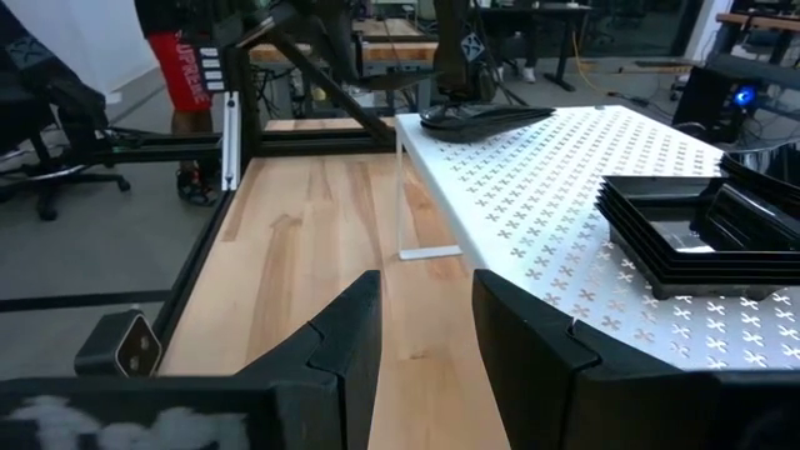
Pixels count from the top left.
Along the gripper's pointing direction, the squares @ (700, 225) lies ahead of the fingertips by 9 cm.
To grasp the squares @ (700, 225), the jaws have to slide right.
